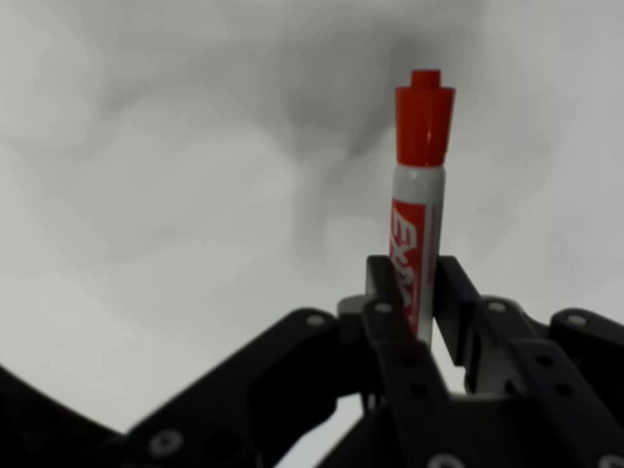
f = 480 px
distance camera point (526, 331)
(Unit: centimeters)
Close to 11.6 cm.
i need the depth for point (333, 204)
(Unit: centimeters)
27.3 cm or so.
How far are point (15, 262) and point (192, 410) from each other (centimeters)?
Close to 25.8 cm.
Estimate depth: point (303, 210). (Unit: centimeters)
27.6 cm.
